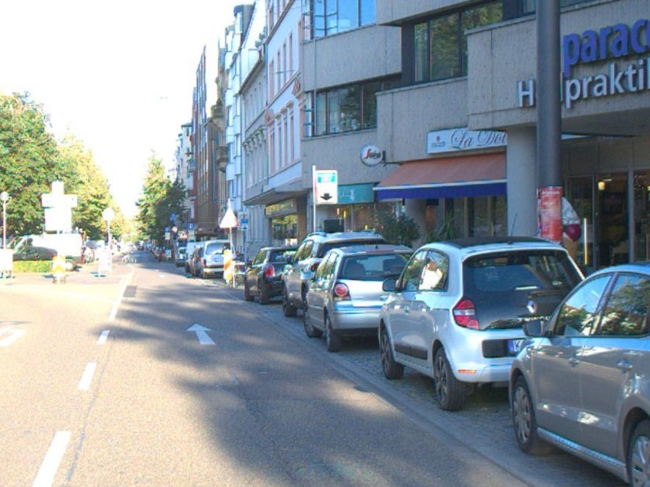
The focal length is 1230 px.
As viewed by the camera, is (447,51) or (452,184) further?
(447,51)

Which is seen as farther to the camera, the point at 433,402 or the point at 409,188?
the point at 409,188

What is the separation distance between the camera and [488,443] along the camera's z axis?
10272 mm

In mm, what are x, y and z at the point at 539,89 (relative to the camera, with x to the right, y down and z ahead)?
(3548, -2455, 21192)

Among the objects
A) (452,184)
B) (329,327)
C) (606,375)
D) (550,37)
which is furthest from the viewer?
(452,184)

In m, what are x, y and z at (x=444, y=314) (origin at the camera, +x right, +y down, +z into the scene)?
(1.14, 0.66, 12.12)

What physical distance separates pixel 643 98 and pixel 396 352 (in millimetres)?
10420

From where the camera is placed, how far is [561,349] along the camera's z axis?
351 inches

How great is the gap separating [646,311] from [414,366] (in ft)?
21.4

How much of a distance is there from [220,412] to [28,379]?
3.70 metres

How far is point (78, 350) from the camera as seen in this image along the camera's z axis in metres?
18.3

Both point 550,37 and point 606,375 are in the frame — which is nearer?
point 606,375

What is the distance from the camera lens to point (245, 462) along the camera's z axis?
9.06 m

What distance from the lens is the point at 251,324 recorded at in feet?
81.5

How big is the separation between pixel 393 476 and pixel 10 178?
6296 cm

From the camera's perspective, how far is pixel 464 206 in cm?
3589

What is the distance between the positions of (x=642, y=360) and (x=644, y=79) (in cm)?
1595

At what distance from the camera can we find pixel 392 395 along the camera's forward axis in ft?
43.8

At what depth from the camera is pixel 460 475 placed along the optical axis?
8.83 metres

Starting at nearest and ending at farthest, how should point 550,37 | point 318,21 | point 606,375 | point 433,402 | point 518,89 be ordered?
point 606,375
point 433,402
point 550,37
point 518,89
point 318,21

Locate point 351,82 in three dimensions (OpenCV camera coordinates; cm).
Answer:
(105, -618, 5007)

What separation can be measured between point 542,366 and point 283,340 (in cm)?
1170

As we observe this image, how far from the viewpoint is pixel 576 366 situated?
842cm
